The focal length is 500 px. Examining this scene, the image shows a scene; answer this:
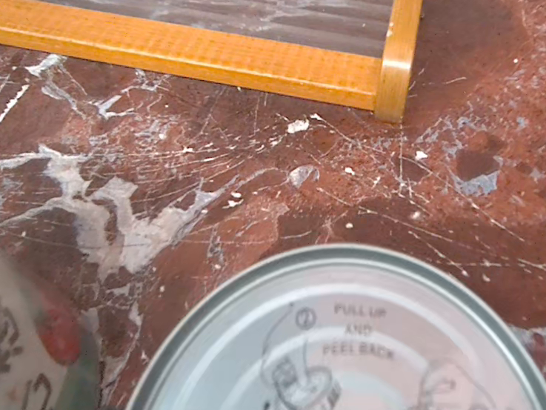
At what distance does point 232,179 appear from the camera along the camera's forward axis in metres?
0.20

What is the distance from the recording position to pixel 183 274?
0.622 feet

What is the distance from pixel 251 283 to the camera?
9.9 cm

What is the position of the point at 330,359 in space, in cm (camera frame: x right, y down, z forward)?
(1.1, 2.5, 9.3)

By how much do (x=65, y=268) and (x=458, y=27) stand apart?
19.1cm

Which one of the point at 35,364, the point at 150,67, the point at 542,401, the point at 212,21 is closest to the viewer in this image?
the point at 542,401

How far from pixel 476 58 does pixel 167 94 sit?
0.458 ft

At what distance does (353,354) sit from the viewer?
0.304ft

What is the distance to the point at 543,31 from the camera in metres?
0.21

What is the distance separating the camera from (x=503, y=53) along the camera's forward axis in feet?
0.70

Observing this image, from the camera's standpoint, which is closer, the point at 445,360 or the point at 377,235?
the point at 445,360

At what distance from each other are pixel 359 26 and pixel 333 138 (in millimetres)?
60

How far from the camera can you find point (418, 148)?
19.8 cm

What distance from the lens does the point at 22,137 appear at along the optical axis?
8.77 inches

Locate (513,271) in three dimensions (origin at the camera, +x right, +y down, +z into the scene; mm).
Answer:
(87, 22, 174)

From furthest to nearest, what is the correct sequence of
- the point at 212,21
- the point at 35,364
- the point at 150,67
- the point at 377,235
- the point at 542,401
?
the point at 212,21 > the point at 150,67 > the point at 377,235 > the point at 35,364 > the point at 542,401

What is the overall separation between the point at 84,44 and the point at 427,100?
0.14 m

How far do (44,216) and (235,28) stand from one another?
0.360 ft

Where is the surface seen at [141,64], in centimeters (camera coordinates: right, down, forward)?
(-5.2, -5.4, 20.7)

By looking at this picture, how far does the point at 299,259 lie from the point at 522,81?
16.1 centimetres

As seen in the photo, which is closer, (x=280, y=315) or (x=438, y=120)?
(x=280, y=315)

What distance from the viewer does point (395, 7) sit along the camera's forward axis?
0.18 metres

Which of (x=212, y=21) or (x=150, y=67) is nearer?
(x=150, y=67)
